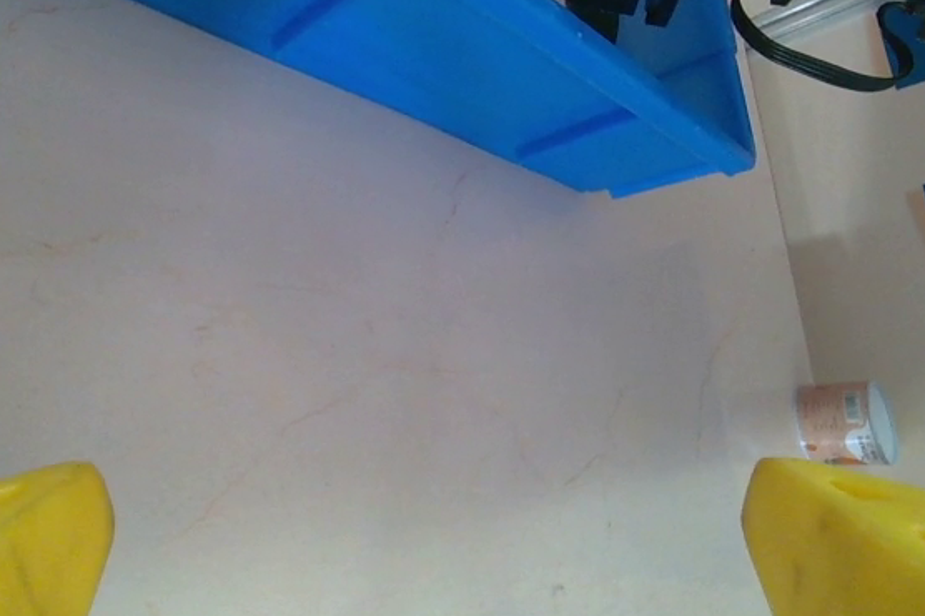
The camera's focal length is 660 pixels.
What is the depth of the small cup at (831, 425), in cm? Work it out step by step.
Actual size: about 8.3 cm
Edge pixels: (797, 428), (891, 421)
Size in pixels = sqrt((891 - 797)^2 + (428 - 421)^2) = 94 px
Depth = focal length * actual size / size in pixels = 660 * 8.3 / 94 = 58.3 cm
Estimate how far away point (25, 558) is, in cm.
7.6
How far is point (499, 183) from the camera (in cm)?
34.6
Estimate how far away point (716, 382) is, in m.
0.490
